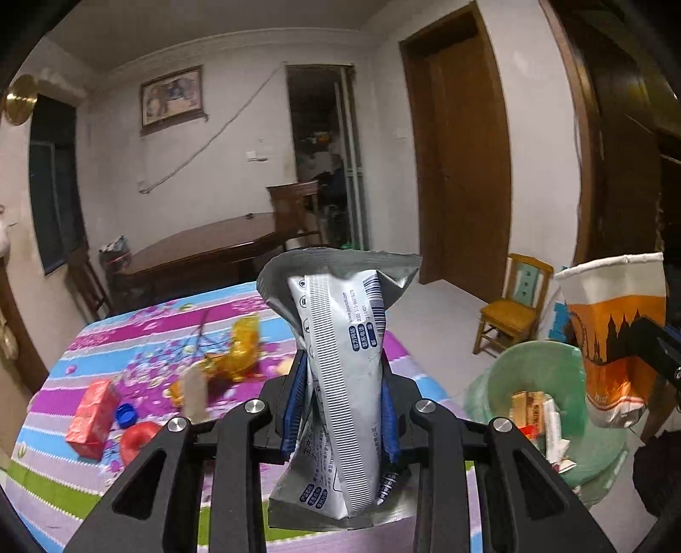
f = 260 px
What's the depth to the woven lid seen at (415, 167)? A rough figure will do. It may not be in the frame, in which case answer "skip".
skip

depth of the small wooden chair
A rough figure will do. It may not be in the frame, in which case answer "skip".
110 cm

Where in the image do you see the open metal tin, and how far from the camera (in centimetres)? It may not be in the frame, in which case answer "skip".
skip

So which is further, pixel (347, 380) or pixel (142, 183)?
Pixel (142, 183)

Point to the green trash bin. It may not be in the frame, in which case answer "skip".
(549, 396)

